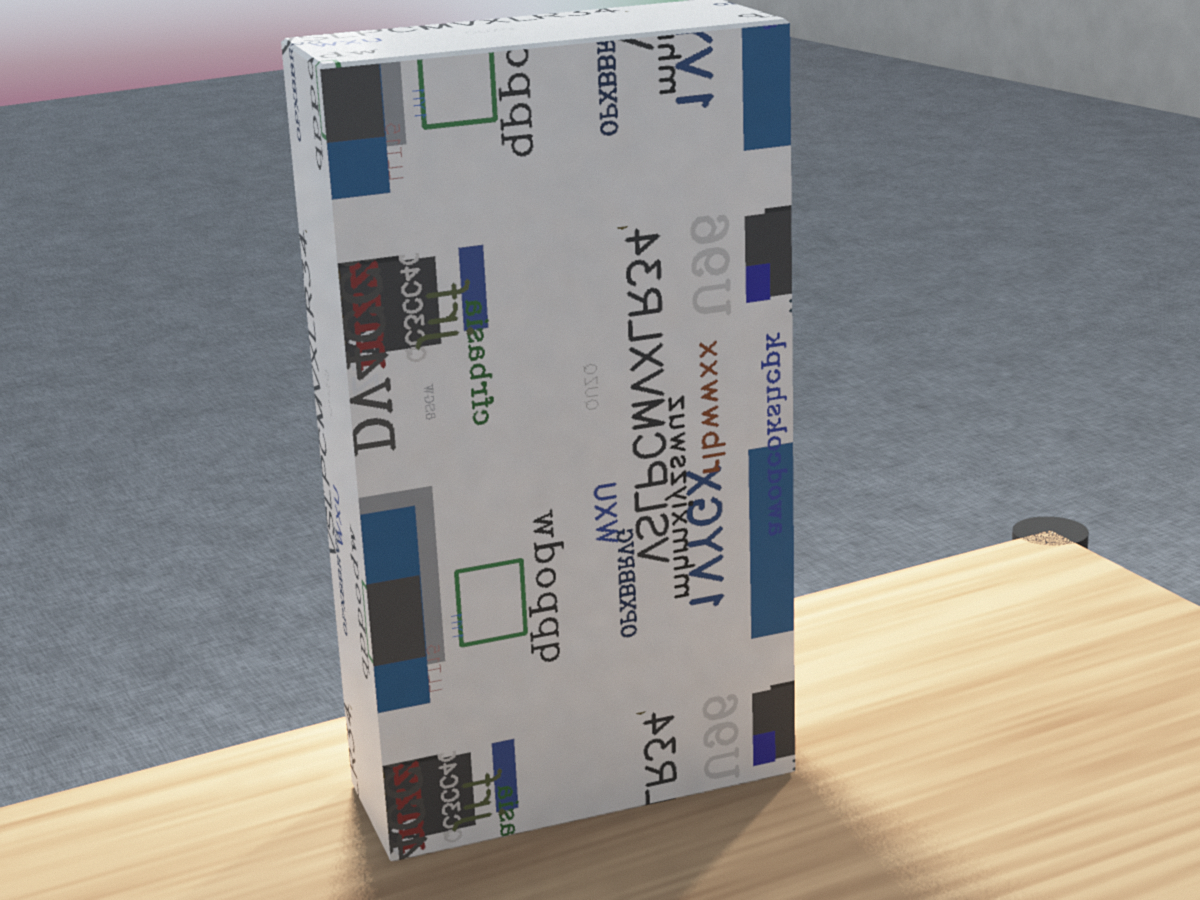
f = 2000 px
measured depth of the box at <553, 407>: 0.39 m
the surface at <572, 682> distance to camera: 0.41 m
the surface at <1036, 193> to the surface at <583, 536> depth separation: 2.96 m
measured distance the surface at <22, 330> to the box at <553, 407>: 2.58 m
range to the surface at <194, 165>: 3.84 m
